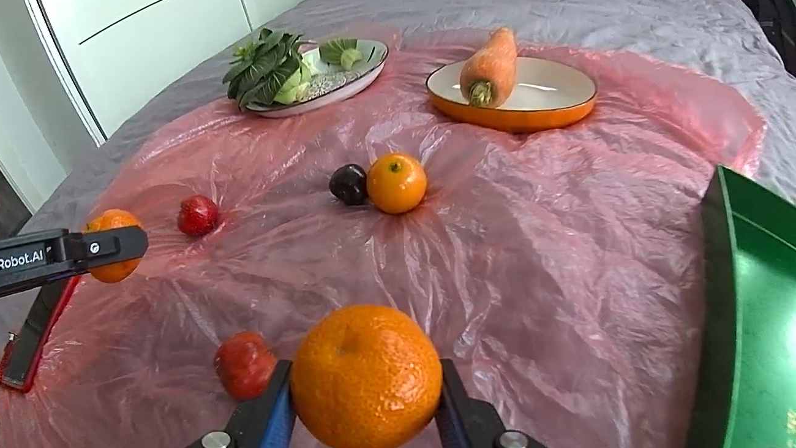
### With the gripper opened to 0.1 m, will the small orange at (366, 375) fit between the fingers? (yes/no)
yes

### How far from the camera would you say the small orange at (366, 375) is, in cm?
9.1 cm.

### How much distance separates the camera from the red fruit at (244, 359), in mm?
It's 173 mm away.

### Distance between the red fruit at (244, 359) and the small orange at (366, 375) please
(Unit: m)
That's roughly 0.102 m.

